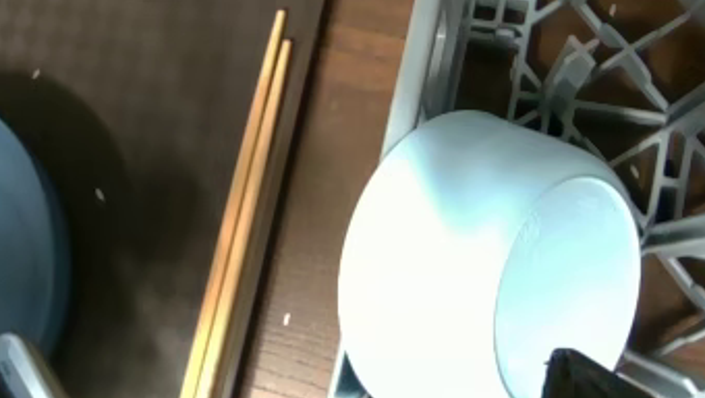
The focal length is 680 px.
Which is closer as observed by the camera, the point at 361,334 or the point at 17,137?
the point at 361,334

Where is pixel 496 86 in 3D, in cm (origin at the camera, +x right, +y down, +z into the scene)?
(6.8, -5.4, 33.0)

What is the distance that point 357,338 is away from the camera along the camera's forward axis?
227 mm

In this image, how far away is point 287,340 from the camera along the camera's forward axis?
13.21 inches

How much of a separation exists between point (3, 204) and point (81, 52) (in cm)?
9.7

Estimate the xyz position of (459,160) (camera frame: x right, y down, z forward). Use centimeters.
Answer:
(3.4, -1.3, 22.3)

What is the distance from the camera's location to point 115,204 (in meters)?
0.35

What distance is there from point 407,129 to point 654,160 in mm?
131

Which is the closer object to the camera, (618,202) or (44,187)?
(618,202)

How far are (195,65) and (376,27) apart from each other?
0.10 m

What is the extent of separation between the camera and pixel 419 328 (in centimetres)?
21.5

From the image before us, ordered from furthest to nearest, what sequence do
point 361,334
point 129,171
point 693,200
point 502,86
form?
point 129,171 → point 502,86 → point 693,200 → point 361,334

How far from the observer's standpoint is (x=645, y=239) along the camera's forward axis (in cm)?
30.4

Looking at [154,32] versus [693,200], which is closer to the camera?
[693,200]

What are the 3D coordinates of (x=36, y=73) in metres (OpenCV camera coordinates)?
(-0.185, -0.073, 0.372)

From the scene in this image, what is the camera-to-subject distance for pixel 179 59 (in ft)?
1.18

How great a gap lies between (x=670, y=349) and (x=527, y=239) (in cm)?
12.9

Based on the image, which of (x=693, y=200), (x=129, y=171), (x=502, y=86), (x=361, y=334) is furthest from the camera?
(x=129, y=171)

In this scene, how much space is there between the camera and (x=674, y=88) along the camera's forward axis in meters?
0.32

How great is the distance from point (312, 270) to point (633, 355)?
0.471ft

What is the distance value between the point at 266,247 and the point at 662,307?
0.18 metres

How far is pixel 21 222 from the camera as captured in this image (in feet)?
1.17

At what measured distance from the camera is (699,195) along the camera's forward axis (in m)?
0.31
